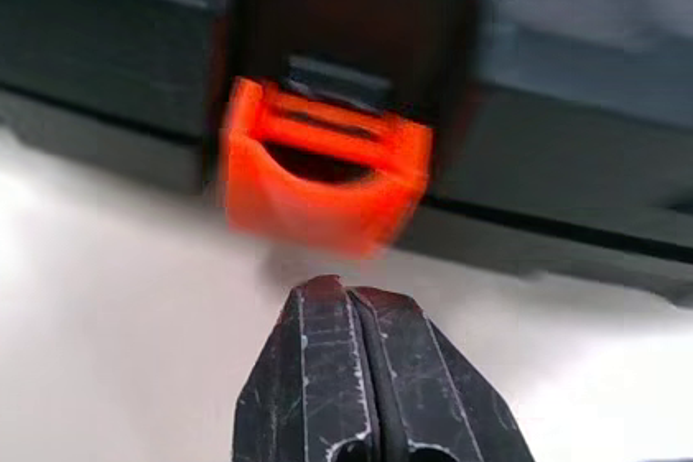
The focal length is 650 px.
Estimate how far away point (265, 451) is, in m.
0.063
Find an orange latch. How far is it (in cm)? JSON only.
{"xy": [325, 184], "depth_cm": 9.4}
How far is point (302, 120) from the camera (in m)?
0.098
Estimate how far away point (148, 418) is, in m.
0.118
